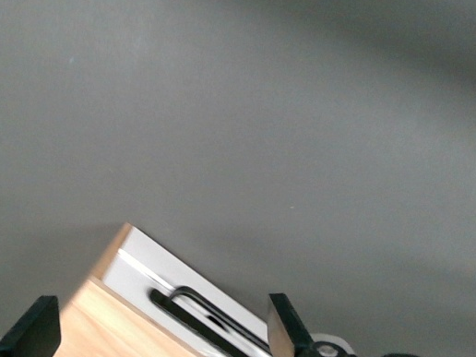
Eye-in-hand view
Tell me how much farther the gripper must advance to line up with the spot near (x=194, y=303). Use millimeters. Reply in plain English.
Answer: Looking down the gripper's axis, the fingertips are behind the spot near (x=194, y=303) by 261mm.
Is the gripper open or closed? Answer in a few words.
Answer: It is open.
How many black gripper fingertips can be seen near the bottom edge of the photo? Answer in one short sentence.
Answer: There are two black fingertips.
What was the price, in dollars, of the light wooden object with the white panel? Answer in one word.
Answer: Unknown
